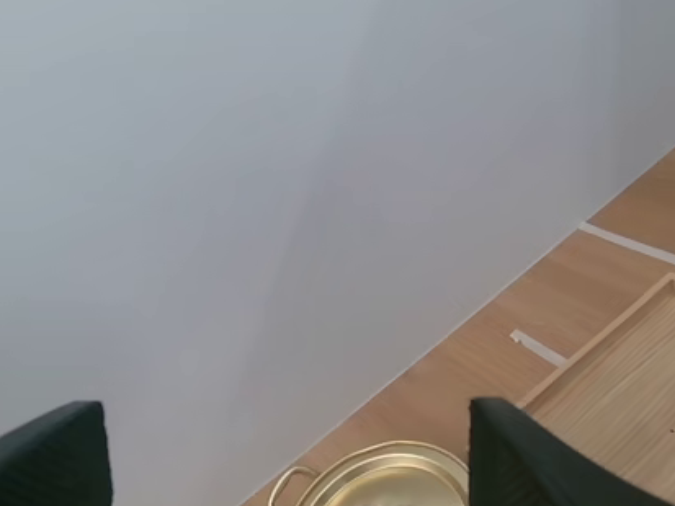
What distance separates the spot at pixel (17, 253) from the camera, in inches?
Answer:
18.5 in, roughly.
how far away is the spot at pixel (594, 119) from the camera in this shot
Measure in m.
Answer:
It's about 0.694 m away.
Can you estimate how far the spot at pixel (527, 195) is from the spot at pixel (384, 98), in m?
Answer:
It's about 0.214 m.
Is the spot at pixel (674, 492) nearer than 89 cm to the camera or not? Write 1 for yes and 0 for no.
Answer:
1
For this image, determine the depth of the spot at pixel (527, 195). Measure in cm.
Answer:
Roughly 68.5 cm.
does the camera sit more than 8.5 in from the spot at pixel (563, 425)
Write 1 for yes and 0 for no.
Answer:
1
